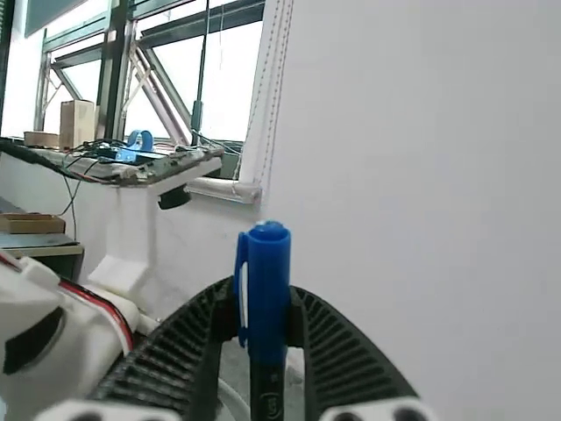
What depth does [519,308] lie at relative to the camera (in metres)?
0.403

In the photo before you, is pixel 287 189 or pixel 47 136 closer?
pixel 287 189

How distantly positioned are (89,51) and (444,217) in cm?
180.6

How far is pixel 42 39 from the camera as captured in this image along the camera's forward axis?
2011mm

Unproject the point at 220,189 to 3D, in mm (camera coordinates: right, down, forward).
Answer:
(-125, -39, 719)

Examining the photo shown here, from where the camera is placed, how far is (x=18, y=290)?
119 mm

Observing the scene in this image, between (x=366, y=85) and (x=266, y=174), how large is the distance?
0.218 meters

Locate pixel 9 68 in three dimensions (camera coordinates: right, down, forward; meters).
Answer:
(-1.448, -0.736, 2.036)

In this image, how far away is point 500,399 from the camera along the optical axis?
1.331 ft

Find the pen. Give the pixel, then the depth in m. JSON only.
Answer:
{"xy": [266, 264], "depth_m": 0.111}

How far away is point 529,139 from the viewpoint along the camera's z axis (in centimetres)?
40.9

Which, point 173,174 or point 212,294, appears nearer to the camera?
point 212,294

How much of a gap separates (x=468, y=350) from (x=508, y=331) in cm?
4.7

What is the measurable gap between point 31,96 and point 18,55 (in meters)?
0.211

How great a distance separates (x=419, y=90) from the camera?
493 mm

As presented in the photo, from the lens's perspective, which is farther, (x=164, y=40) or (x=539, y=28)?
(x=164, y=40)

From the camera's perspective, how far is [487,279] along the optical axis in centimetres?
42.6

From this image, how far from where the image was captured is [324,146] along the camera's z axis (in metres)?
0.587
